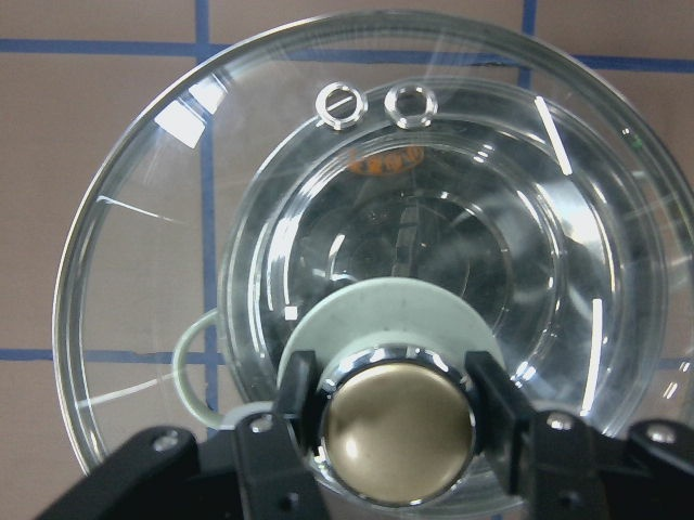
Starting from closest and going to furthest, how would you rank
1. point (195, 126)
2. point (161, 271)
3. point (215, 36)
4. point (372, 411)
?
1. point (372, 411)
2. point (195, 126)
3. point (161, 271)
4. point (215, 36)

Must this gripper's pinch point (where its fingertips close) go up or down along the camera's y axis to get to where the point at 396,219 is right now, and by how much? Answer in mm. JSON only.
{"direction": "up", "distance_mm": 54}

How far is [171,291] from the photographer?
13.89 inches

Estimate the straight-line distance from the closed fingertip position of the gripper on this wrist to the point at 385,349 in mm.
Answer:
37

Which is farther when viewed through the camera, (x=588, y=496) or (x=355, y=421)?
(x=355, y=421)

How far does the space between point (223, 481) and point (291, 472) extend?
0.02m

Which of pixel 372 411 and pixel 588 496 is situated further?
pixel 372 411

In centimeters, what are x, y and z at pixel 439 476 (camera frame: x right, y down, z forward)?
(2.0, 5.2, 12.2)

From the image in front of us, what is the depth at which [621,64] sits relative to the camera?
37.6 cm

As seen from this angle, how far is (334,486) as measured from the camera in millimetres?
183

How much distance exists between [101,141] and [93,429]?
26.0cm

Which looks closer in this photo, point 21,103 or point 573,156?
point 573,156

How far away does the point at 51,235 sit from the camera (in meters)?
0.39

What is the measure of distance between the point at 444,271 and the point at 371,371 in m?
0.09

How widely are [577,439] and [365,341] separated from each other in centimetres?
5.4

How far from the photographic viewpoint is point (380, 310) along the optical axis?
0.14 metres

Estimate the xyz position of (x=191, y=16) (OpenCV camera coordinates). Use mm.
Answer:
(-119, -175, 366)

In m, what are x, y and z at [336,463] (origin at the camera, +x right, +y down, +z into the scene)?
(-0.005, 0.050, 0.123)

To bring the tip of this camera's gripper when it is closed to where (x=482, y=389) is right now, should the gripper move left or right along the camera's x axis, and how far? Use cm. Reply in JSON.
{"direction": "right", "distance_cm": 2.1}

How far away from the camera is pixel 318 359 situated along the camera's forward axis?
14.7cm

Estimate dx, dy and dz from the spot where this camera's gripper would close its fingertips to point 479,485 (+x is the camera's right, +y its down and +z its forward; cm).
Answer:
(4.0, 5.5, 4.9)

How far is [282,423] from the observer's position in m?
0.11

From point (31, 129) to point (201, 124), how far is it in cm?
27.5

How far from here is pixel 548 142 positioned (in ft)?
0.60

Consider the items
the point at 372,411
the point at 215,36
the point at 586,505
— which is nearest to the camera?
the point at 586,505

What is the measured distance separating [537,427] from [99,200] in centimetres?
15.3

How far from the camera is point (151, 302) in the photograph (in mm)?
348
